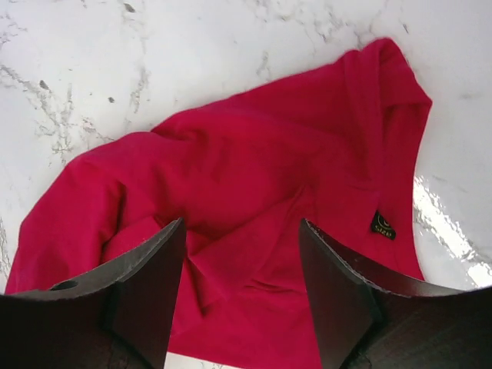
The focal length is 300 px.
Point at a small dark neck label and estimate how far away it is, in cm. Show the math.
Location: (382, 224)
Edges: (373, 218), (390, 239)
Size in pixels = √((390 - 373)² + (239 - 218)²) = 27 px
Actual size ≈ 1.7 cm
Distance from the camera = focal length × actual size / size in pixels = 300 × 1.7 / 27 = 18.9 cm
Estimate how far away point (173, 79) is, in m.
0.248
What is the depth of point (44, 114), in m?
0.310
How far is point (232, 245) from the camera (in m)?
0.209
